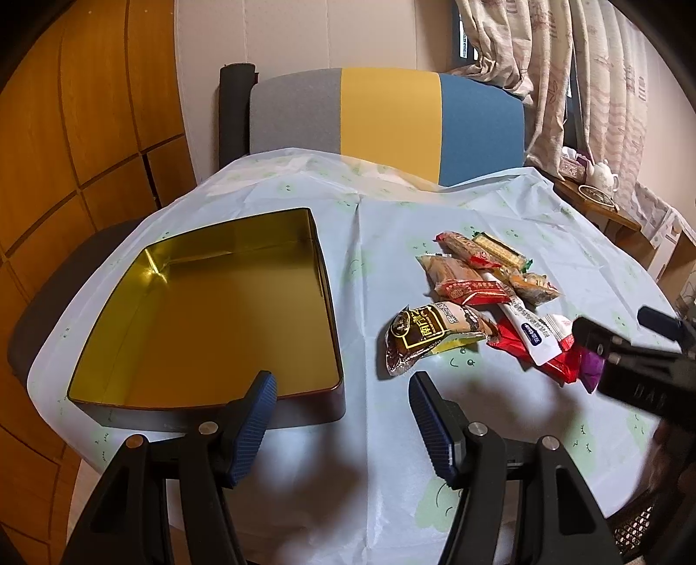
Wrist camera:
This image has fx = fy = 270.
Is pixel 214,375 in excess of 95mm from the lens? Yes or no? Yes.
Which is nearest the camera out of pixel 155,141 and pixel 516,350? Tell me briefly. Pixel 516,350 is nearer the lens.
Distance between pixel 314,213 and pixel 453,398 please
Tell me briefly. ~380mm
